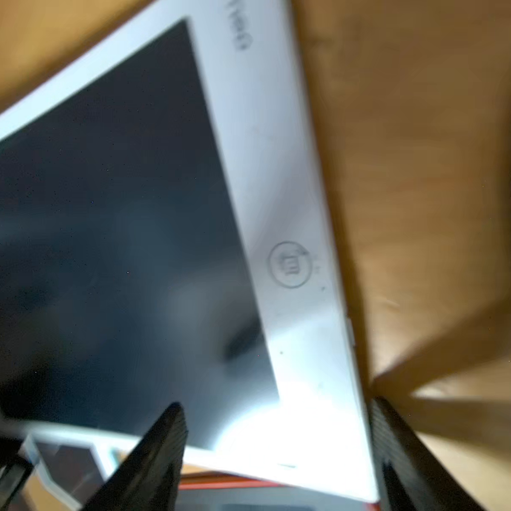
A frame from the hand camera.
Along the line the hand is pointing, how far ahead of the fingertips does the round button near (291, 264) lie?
Still 16mm.
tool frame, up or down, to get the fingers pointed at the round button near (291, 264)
You'd move up.
